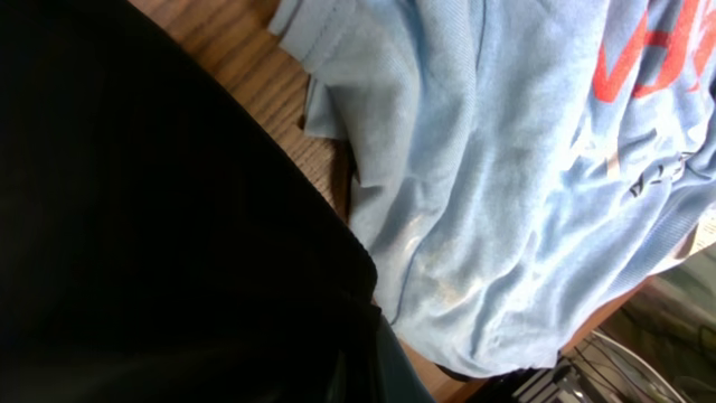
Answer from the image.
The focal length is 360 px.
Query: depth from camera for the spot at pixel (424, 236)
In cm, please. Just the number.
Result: 18.1
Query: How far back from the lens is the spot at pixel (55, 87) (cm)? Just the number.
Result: 11.1
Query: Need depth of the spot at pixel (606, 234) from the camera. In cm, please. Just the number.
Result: 22.1
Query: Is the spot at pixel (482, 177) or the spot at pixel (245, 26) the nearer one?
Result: spot at pixel (245, 26)
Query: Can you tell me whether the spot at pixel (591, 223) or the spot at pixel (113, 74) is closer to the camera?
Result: spot at pixel (113, 74)
